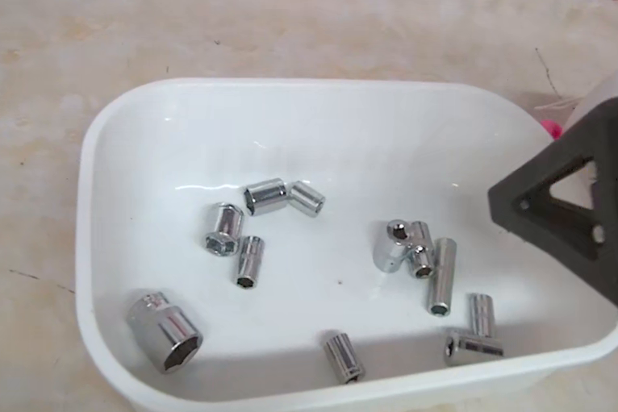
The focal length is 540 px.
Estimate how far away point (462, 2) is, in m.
0.520
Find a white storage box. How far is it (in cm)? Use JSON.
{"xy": [406, 149], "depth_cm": 33.8}
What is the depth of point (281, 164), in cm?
32.3
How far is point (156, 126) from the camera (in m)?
0.278
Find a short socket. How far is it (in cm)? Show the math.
Position in the image: (169, 337)
Endpoints: (137, 299), (187, 361)
Size in pixels = √((187 - 137)² + (361 - 299)²) = 80 px
Real size ≈ 3.5 cm
Depth = focal length · real size / size in pixels = 540 · 3.5 / 80 = 23.6 cm
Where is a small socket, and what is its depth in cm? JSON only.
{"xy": [223, 236], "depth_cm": 28.6}
